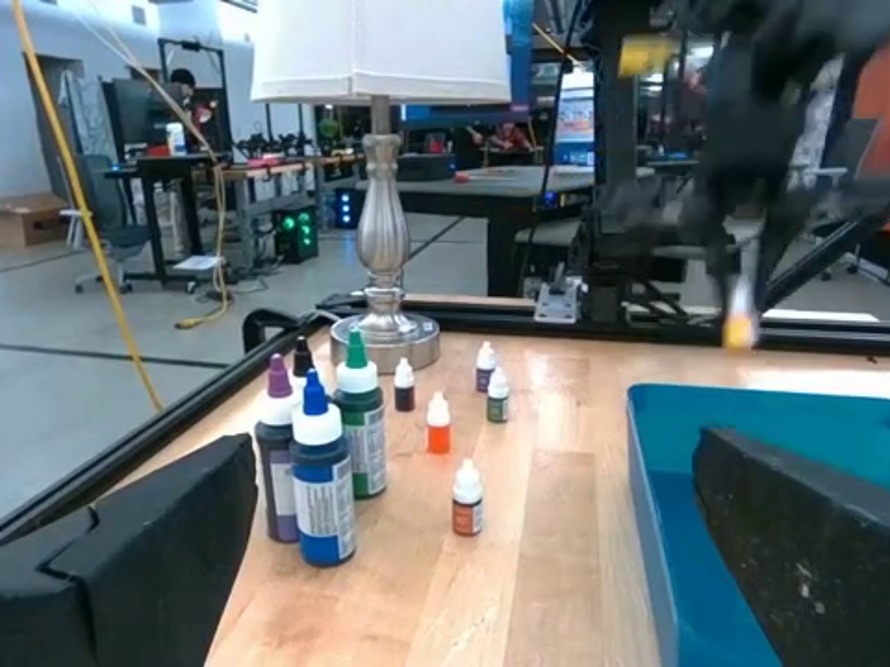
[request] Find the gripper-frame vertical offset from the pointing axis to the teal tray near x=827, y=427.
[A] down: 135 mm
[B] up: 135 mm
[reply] [A] down: 135 mm
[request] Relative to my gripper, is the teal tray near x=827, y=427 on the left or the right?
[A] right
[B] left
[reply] [A] right
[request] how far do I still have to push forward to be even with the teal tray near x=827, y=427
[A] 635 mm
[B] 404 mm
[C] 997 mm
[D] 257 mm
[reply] [D] 257 mm
